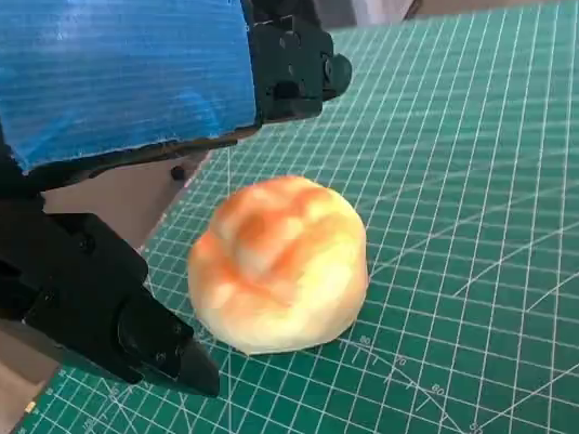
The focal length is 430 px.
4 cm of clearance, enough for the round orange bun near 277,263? Nope
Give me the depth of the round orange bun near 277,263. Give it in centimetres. 15.9 cm
